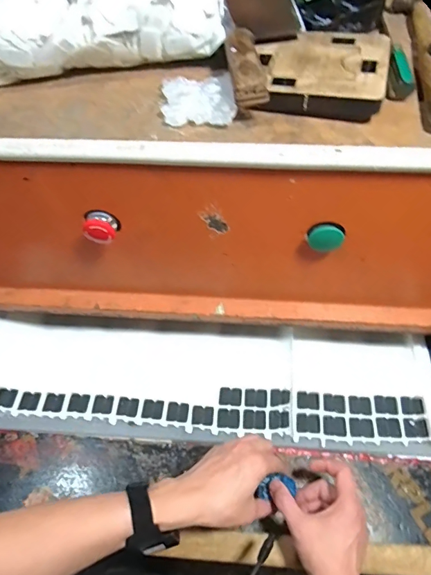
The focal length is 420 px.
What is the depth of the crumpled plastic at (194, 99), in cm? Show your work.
Endpoints: (160, 105), (237, 105)
Physical span ~ 8.1 cm
Span in pixels = 237 - 160 = 77 px
Distance from the camera = focal length * physical span / span in pixels = 420 * 8.1 / 77 = 44.2 cm
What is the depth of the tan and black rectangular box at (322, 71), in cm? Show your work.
Endpoints: (257, 52), (390, 52)
Physical span ~ 14.1 cm
Span in pixels = 390 - 257 = 133 px
Distance from the camera = focal length * physical span / span in pixels = 420 * 14.1 / 133 = 44.5 cm
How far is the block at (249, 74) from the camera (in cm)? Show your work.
Endpoints: (237, 27), (255, 107)
Physical span ~ 8.3 cm
Span in pixels = sqrt((255 - 237)**2 + (107 - 27)**2) = 82 px
Distance from the camera = focal length * physical span / span in pixels = 420 * 8.3 / 82 = 42.5 cm
